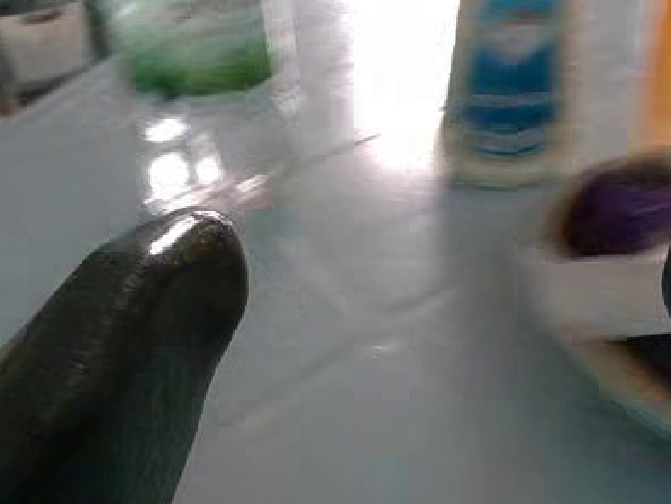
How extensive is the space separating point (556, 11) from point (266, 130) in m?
0.127

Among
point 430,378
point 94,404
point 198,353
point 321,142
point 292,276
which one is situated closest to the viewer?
point 94,404

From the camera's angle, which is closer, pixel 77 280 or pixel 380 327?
pixel 77 280

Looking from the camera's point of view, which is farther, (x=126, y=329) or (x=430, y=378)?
(x=430, y=378)

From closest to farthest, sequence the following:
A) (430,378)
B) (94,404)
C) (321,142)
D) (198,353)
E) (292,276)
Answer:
(94,404) < (198,353) < (430,378) < (292,276) < (321,142)

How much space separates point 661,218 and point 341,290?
0.108 metres

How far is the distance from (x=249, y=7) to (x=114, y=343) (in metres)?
0.213

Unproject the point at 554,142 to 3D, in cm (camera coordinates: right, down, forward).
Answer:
(9.8, -4.9, 30.1)

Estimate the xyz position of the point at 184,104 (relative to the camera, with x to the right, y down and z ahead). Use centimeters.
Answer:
(-5.8, -5.8, 27.5)

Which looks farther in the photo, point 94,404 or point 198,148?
point 198,148

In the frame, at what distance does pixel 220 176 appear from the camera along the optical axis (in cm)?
30.0

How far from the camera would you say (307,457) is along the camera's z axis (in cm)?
18.2

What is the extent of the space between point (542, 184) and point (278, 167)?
11.7 cm

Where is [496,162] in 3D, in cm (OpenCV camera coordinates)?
(7.3, -4.1, 30.9)

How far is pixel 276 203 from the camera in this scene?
0.301 m

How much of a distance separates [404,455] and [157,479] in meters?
0.113

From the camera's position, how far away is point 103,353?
66 mm

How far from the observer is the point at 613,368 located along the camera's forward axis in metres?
0.176

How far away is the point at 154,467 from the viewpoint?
2.93 inches

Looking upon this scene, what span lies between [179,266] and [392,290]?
0.542 feet

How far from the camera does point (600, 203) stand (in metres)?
0.222

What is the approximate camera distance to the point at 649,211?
0.211 meters

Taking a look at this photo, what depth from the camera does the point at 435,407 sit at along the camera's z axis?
19.1 cm
